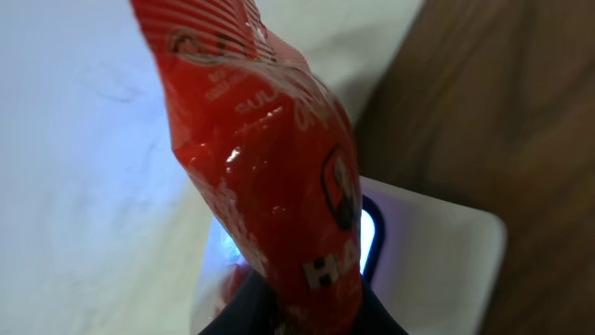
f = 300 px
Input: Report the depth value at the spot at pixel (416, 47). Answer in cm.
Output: It's 22 cm away.
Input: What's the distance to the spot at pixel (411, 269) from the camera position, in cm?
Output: 18 cm, roughly.
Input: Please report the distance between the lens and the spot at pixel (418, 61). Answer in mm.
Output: About 219 mm from the camera.
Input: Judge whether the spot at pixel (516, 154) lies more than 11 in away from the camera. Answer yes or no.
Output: No
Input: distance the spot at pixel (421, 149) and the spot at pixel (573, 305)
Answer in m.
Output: About 0.11 m.
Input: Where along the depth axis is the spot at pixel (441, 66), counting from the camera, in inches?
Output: Approximately 8 in.
